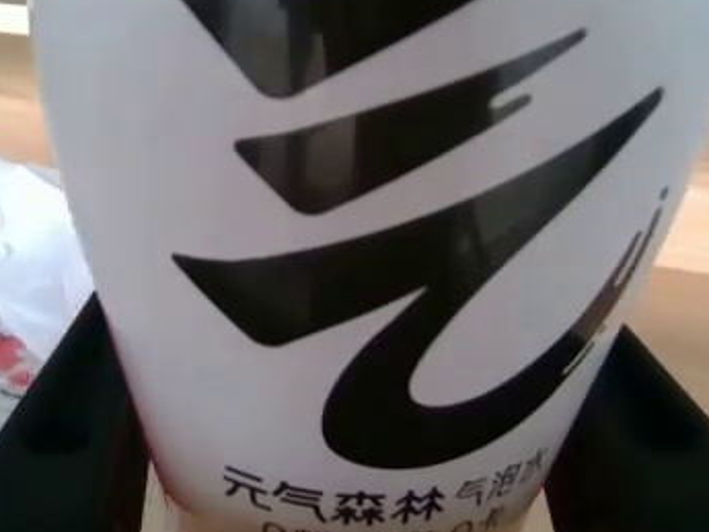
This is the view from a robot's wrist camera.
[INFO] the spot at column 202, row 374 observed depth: 0.07 metres
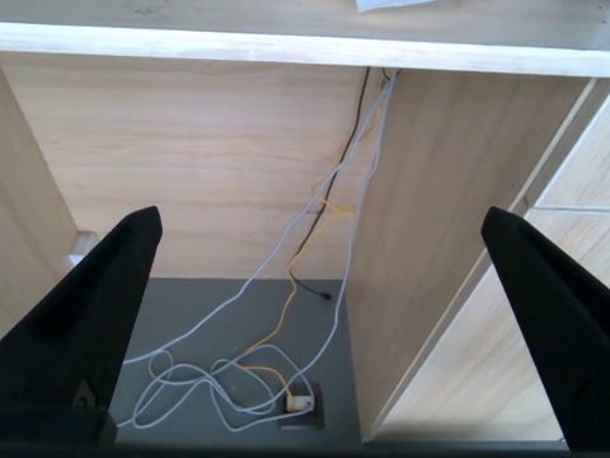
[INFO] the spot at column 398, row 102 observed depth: 0.77 metres
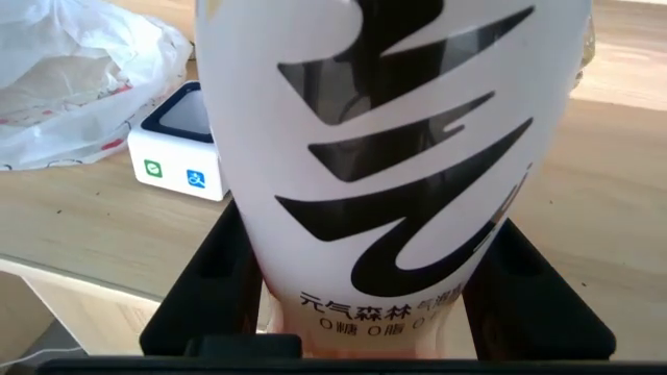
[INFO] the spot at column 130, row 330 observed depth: 0.30 metres
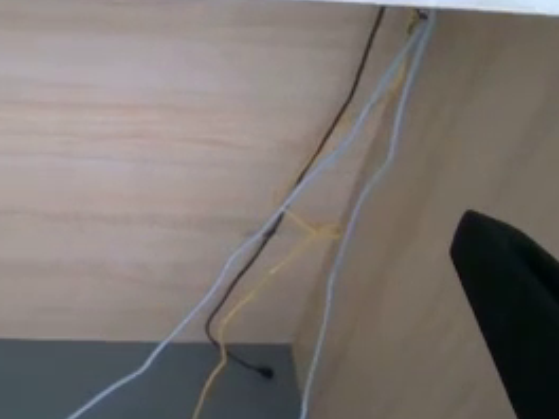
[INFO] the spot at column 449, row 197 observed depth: 0.80 metres
